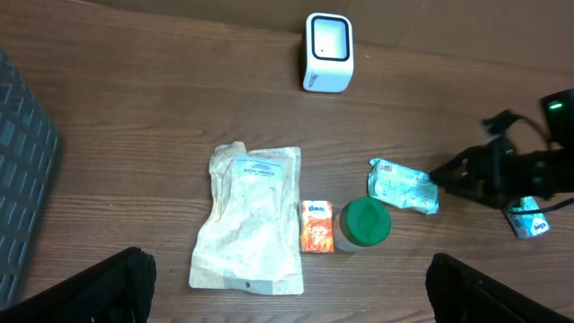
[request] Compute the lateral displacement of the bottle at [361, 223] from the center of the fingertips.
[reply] right: 9.9 centimetres
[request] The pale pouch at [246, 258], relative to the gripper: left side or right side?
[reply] left
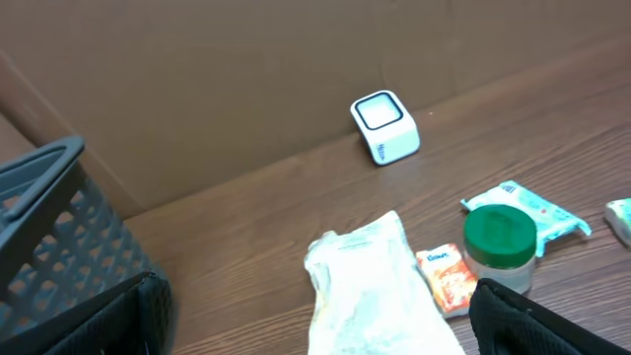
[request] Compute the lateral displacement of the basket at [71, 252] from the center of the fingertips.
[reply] left: 24.5 centimetres
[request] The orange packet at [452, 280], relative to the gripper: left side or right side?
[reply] right
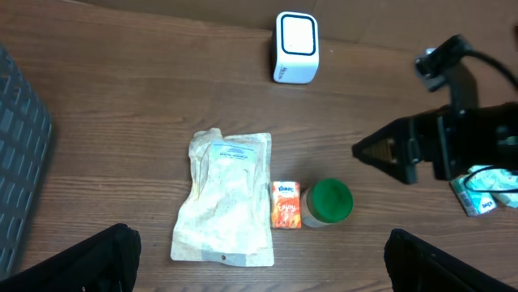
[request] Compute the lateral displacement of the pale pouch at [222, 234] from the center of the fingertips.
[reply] left: 5.8 centimetres
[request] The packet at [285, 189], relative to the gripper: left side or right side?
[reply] right
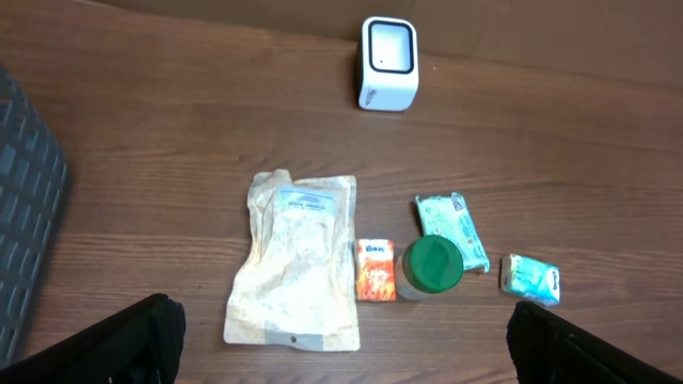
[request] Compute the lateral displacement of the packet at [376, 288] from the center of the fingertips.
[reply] right: 4.1 centimetres
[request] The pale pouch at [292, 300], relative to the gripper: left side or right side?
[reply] left
